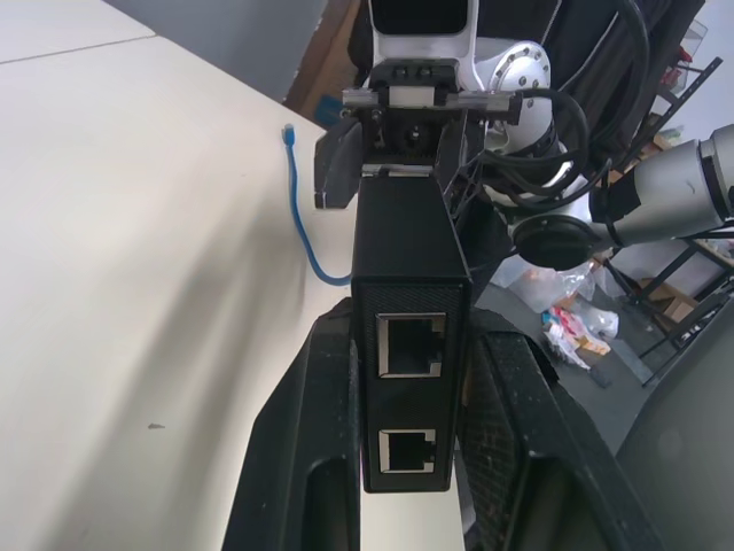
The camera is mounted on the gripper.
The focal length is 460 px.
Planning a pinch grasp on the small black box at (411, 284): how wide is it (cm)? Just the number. 1.9
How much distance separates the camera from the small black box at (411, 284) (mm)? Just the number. 73
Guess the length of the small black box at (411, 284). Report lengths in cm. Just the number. 7.1
